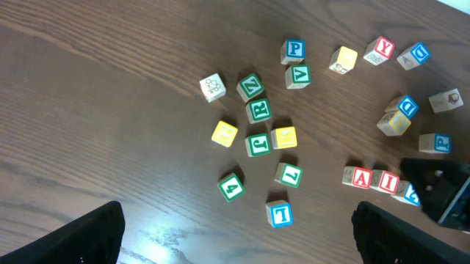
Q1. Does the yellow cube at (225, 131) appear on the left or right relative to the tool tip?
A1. left

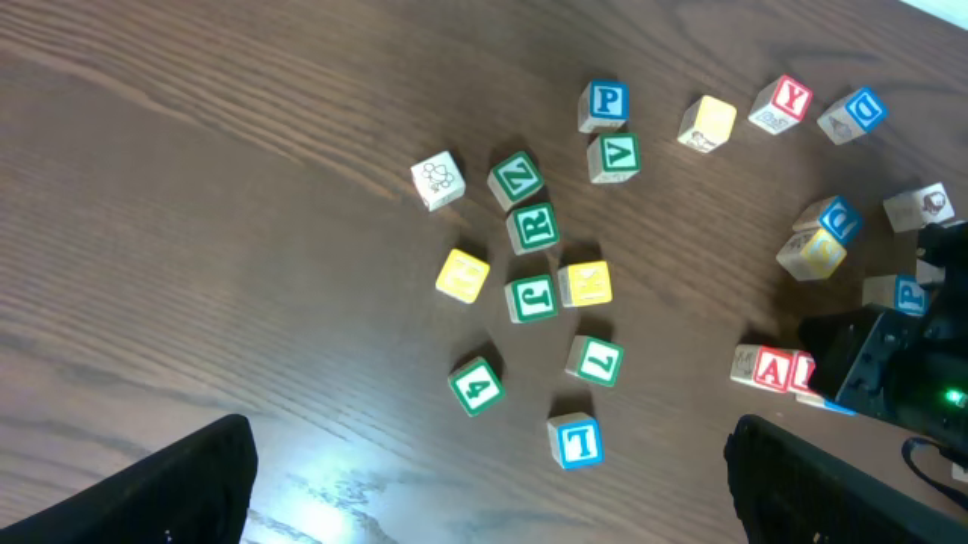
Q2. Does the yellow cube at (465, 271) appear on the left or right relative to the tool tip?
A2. left

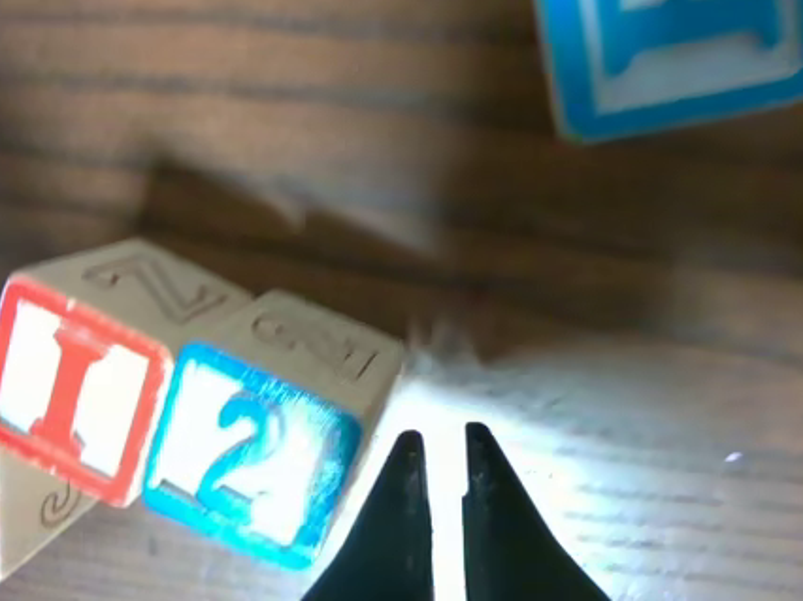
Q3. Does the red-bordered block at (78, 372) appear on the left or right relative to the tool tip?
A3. left

